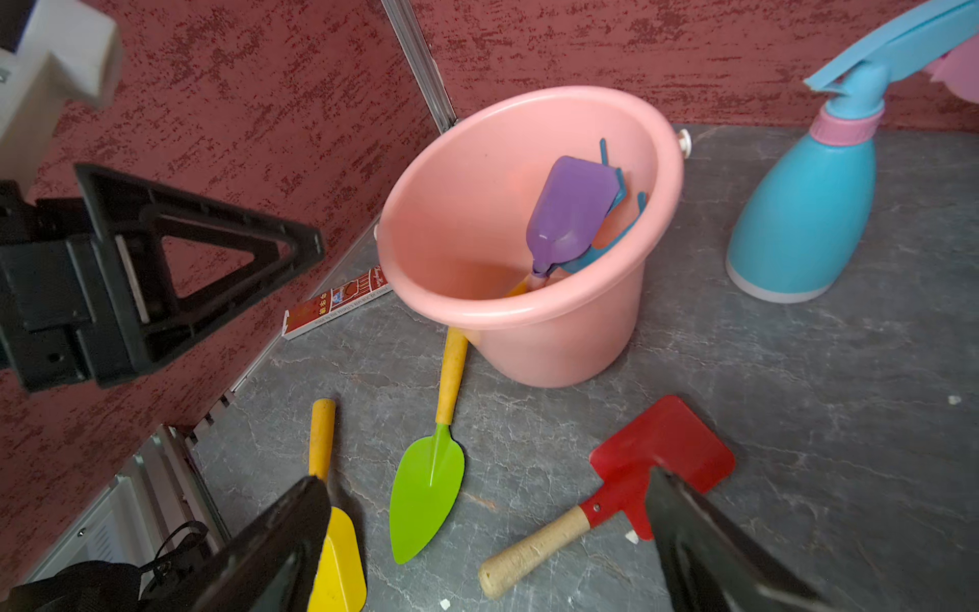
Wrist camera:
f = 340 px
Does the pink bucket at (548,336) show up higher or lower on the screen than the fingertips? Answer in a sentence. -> The pink bucket at (548,336) is higher in the picture.
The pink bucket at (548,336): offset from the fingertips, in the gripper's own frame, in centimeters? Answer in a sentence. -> The TCP reaches the pink bucket at (548,336) after a tool-frame translation of 4.3 centimetres to the right, 3.8 centimetres down and 13.8 centimetres forward.
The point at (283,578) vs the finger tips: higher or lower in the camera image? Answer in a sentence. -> In the camera image, the point at (283,578) appears lower than the finger tips.
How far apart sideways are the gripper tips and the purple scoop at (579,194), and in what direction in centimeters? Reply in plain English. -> Roughly 8.0 centimetres to the right for the purple scoop at (579,194).
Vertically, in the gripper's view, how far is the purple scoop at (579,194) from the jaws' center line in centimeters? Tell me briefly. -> Around 3.2 centimetres up, I think.
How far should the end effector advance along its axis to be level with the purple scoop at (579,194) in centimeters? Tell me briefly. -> Still 23.8 centimetres.
